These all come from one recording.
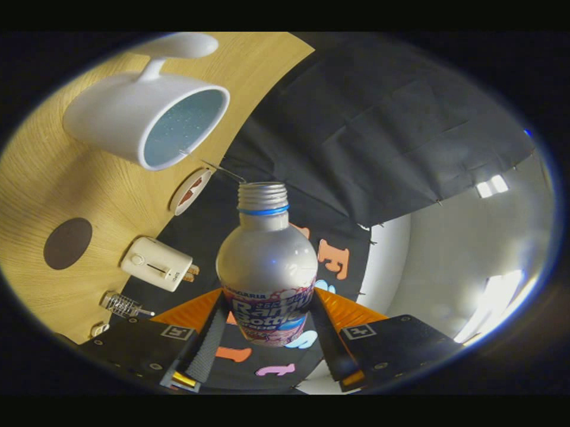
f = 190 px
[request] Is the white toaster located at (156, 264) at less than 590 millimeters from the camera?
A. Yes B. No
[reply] A.
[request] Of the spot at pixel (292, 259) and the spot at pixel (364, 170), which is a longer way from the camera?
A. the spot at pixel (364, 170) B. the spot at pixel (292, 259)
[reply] A.
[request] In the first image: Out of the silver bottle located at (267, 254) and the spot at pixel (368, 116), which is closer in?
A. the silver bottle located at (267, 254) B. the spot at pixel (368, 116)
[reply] A.
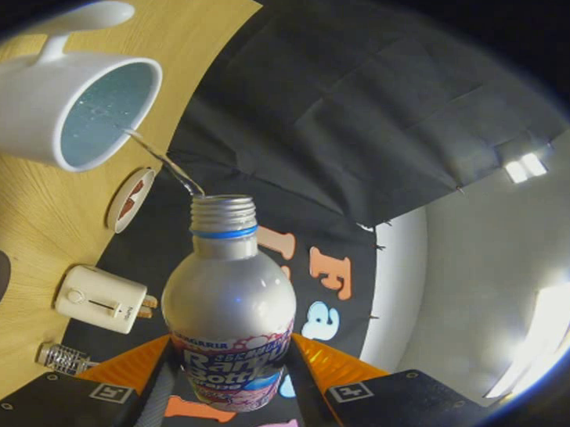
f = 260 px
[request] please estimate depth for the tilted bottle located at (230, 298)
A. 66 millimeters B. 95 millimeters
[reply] B.
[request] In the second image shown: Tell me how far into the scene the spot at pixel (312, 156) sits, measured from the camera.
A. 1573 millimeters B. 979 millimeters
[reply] B.
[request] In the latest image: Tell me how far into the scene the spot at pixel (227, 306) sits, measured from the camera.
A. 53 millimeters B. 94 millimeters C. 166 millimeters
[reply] B.
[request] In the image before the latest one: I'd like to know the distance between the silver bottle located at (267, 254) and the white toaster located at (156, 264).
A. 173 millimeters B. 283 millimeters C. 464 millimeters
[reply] C.
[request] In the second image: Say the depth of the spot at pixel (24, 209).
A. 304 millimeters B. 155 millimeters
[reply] B.
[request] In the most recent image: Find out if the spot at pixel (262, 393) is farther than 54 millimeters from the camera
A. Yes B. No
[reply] A.
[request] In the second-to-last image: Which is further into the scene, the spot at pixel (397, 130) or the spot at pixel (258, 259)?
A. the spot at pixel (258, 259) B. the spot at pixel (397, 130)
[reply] B.
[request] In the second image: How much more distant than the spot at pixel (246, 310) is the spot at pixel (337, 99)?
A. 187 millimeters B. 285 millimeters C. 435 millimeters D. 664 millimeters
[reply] D.
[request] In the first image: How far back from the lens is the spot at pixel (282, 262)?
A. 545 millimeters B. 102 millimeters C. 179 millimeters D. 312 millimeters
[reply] B.
